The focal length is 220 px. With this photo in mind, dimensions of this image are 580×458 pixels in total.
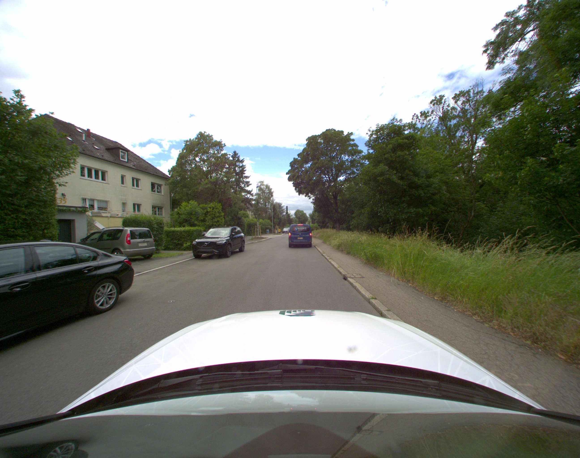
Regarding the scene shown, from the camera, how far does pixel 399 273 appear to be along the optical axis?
20.2 feet

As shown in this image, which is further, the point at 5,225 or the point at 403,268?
the point at 5,225

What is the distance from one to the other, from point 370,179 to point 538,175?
9.06 metres

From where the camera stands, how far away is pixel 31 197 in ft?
27.5

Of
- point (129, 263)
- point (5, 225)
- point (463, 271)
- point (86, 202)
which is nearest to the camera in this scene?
point (463, 271)

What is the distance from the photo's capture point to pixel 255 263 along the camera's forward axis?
9621 millimetres

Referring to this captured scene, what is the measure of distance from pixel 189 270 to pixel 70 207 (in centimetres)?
894

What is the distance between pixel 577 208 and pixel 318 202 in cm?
3230

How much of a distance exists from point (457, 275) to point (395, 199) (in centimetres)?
1333

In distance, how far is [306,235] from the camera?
16433 millimetres

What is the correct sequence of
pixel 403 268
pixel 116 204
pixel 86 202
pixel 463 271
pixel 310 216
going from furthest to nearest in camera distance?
pixel 310 216
pixel 116 204
pixel 86 202
pixel 403 268
pixel 463 271

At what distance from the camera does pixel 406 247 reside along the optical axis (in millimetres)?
6264

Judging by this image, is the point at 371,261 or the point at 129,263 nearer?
the point at 129,263

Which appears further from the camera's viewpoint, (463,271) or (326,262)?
(326,262)

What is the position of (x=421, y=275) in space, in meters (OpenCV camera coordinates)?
(2.99, 1.11, 5.08)

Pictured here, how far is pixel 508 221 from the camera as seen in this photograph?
14.5 meters

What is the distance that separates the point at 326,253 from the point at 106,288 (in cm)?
957

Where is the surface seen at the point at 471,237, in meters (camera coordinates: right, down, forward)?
(14.29, 0.81, 17.45)

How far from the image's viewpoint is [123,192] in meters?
23.4

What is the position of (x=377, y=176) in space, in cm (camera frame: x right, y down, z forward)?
(618, -378, 1613)

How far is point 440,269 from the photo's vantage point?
4.76m

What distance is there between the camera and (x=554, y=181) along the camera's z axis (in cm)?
757

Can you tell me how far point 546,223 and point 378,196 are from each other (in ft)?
29.7
